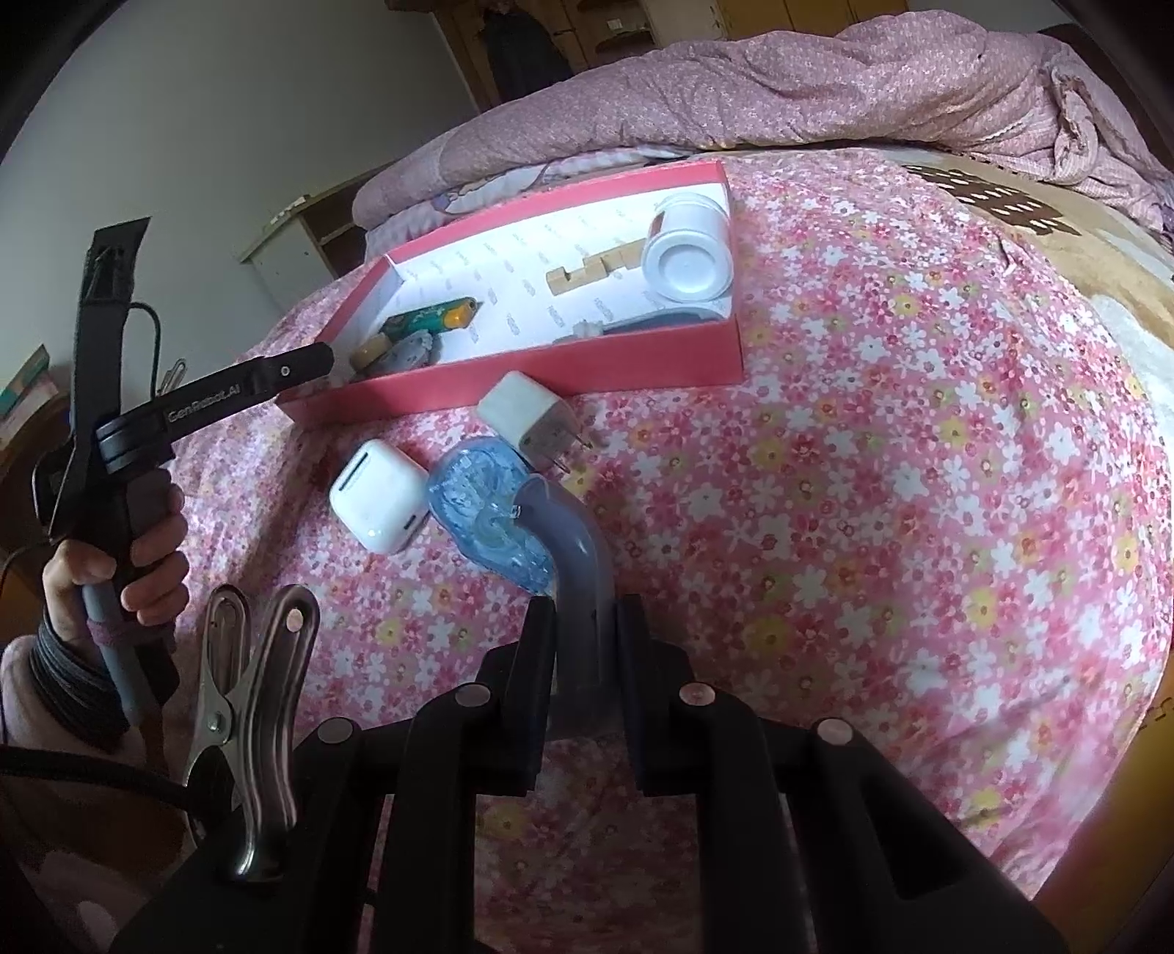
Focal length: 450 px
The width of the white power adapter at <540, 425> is 23 mm.
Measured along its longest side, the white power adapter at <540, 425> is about 37 mm.
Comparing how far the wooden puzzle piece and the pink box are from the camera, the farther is the wooden puzzle piece.
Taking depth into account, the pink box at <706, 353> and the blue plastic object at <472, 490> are 100 mm apart.
